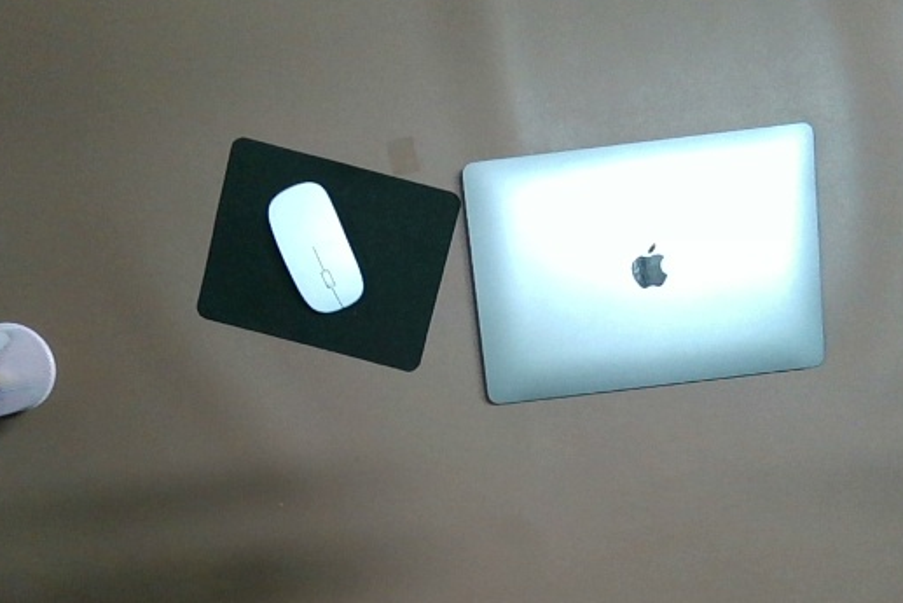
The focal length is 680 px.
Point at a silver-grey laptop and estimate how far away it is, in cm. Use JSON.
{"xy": [643, 263], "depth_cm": 59.1}
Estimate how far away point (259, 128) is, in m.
0.586
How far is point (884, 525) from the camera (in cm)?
62.6
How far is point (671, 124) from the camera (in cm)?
58.1
